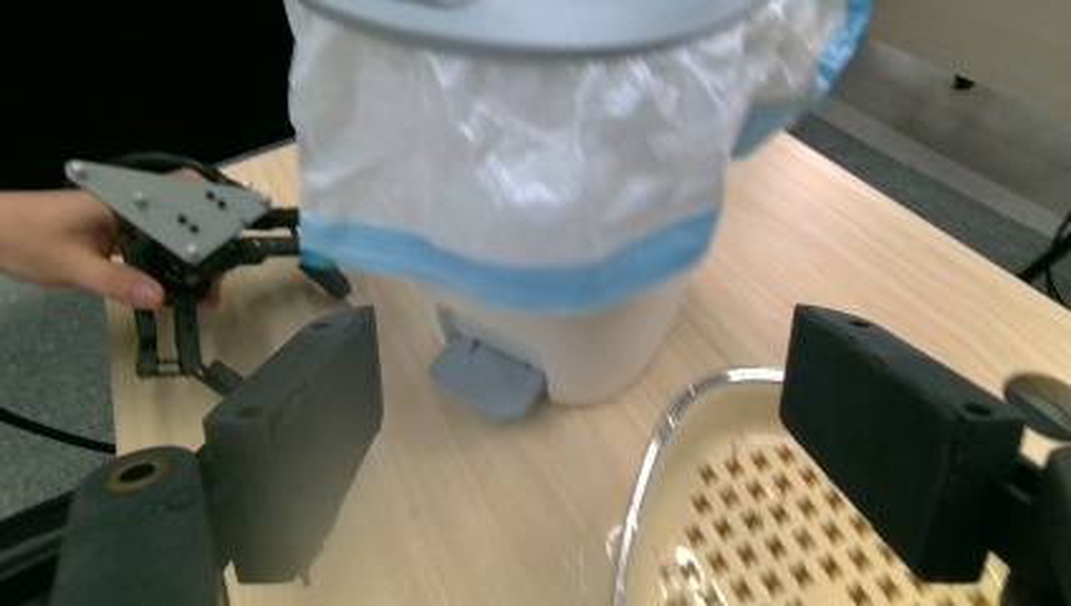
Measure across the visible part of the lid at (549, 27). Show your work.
True span ≈ 11.6 cm
Opposite edges: (349, 27), (721, 27)
Span in pixels = 721 − 349 = 372 px
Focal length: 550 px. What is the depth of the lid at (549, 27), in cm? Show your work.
Depth = focal length × true span / span in pixels = 550 × 11.6 / 372 = 17.2 cm
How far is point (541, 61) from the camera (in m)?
0.16
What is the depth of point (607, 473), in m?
0.33
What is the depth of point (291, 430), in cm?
6.9
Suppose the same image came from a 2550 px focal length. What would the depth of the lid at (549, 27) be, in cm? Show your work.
Depth = focal length × true span / span in pixels = 2550 × 11.6 / 372 = 79.5 cm
